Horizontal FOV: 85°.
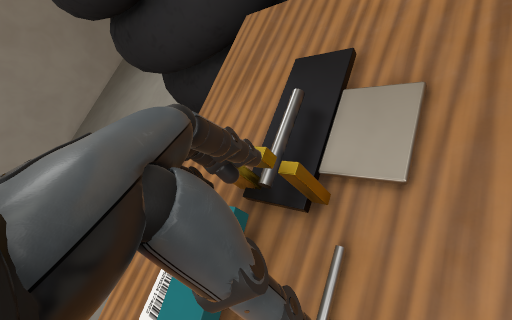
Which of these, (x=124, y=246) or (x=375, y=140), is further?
(x=375, y=140)

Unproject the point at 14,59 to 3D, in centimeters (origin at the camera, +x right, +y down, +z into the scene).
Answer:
(-319.6, -133.0, 367.8)

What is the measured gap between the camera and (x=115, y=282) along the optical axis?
0.07 meters

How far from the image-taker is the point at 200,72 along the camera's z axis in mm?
1340

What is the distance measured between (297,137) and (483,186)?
0.945 ft

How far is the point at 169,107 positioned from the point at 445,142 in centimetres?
41.5

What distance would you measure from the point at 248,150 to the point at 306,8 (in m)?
0.72

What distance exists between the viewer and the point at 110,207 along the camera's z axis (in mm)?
65

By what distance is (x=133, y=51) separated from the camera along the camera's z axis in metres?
1.22

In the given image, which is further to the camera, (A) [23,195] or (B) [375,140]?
(B) [375,140]

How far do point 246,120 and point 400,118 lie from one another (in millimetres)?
351

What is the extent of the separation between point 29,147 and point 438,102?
4.85m

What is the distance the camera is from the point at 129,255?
70 mm

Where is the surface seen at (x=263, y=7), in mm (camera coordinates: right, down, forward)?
(30, -608, 1108)

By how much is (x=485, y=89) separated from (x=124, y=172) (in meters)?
0.50

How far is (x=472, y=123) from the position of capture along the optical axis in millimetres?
391

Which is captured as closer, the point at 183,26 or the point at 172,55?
the point at 183,26

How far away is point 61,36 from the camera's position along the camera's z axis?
13.288ft

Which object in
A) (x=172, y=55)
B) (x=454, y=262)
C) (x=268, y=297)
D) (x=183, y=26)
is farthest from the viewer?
(x=172, y=55)

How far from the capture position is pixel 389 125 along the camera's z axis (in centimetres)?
44.4

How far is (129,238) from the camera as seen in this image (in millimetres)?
69

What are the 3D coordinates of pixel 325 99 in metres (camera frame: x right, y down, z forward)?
(0.135, -0.118, 0.540)

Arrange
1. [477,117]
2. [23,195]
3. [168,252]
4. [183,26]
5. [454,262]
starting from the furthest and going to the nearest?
[183,26]
[477,117]
[454,262]
[168,252]
[23,195]
